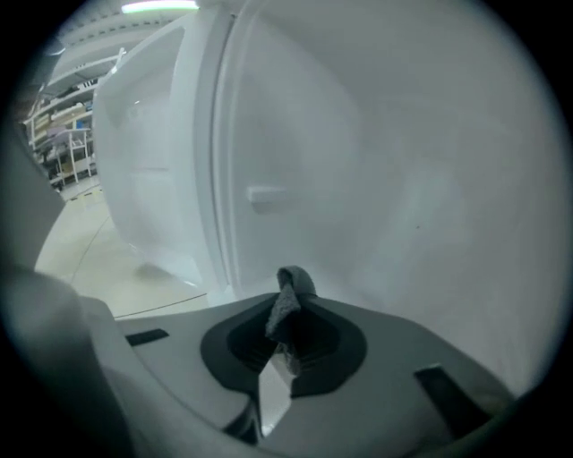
- camera depth of pixel (218, 320): 0.059 metres
- pixel (218, 320) to pixel (245, 308) straight line: 0.019 metres
- distance from camera to pixel (290, 307): 0.086 metres
- viewer distance to pixel (210, 313): 0.064 metres
- pixel (245, 308)-pixel (202, 335) closer to camera: pixel (202, 335)
- pixel (281, 330) camera distance: 0.080 metres
